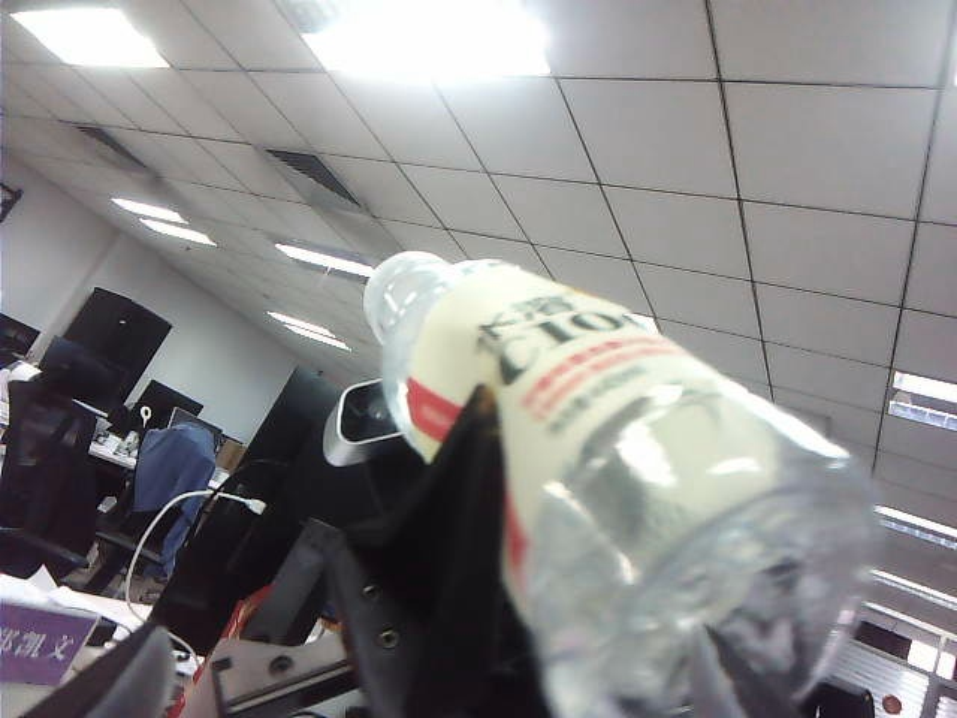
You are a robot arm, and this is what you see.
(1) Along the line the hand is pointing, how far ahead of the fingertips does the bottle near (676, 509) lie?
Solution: Approximately 0.9 centimeters.
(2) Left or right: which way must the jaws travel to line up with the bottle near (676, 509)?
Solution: Right.
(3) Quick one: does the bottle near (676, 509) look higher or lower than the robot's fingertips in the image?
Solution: Higher.
